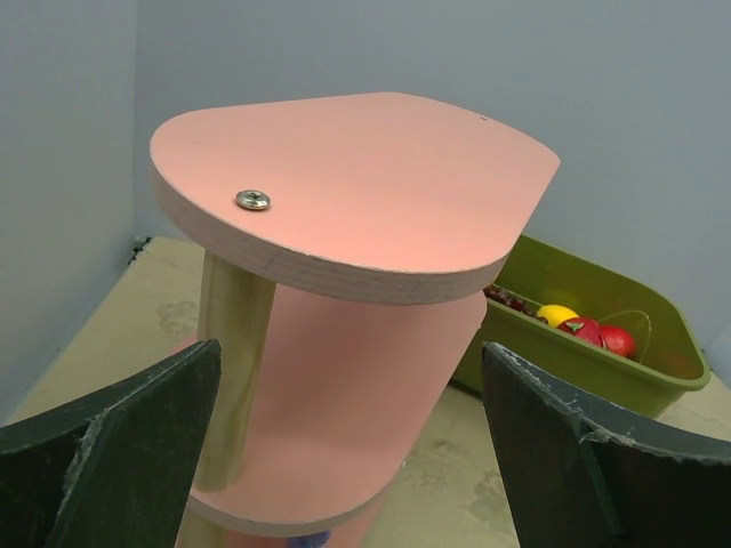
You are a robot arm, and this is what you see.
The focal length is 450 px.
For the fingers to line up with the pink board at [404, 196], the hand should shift 2.4 cm right.
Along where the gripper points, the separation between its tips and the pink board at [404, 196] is 9.0 cm.
